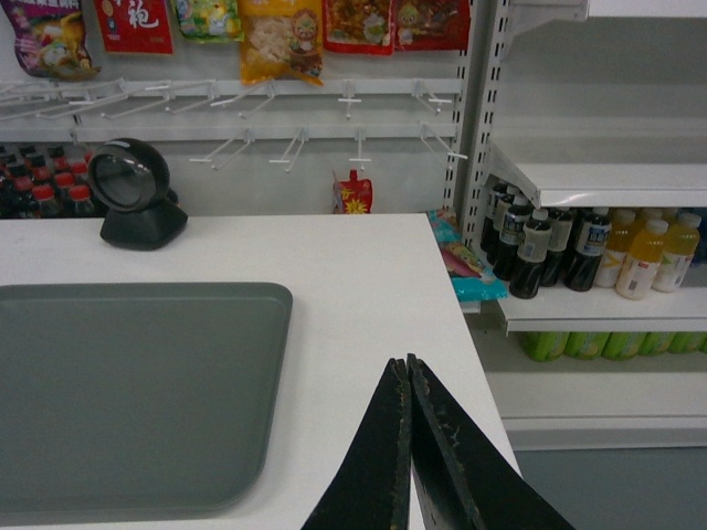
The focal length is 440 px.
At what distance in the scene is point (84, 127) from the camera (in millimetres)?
983

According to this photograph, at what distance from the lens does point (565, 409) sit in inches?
41.54

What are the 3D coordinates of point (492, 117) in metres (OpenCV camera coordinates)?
(0.298, -0.361, 1.029)

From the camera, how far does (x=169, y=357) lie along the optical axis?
41.1 centimetres

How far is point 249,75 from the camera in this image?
92.6cm

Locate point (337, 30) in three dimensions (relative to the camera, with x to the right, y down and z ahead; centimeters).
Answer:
(-5.2, -48.4, 88.1)

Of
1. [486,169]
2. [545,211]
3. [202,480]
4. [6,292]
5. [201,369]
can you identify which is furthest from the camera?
[486,169]

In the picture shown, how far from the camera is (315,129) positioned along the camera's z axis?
3.323 ft

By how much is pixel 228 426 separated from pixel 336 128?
2.647 feet

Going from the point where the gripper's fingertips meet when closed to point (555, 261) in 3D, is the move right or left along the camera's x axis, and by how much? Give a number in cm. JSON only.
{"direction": "right", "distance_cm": 41.5}

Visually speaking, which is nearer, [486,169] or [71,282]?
[71,282]

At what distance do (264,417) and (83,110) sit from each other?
3.078ft

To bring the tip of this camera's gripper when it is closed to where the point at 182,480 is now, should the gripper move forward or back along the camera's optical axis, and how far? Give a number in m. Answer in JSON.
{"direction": "forward", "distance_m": 0.209}

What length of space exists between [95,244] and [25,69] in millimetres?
572

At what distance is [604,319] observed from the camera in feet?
3.109

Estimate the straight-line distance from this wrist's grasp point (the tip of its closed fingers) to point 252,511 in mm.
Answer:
251

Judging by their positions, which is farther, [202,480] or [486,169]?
[486,169]

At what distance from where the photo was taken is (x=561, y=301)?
0.982 m

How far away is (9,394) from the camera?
376 millimetres

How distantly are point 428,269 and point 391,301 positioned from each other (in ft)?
0.275

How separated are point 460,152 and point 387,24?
1.118 ft

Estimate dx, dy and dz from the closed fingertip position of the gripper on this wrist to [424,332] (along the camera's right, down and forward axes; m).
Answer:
(0.053, 0.038, 0.352)

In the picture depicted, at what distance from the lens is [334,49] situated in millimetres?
903

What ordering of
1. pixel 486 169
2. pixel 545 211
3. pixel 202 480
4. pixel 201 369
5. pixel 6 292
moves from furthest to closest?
pixel 486 169 → pixel 545 211 → pixel 6 292 → pixel 201 369 → pixel 202 480

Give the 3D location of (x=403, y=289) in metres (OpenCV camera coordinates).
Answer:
(0.047, 0.020, 0.518)

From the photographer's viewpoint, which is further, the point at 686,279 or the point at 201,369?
the point at 686,279

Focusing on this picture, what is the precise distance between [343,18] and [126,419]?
0.818 meters
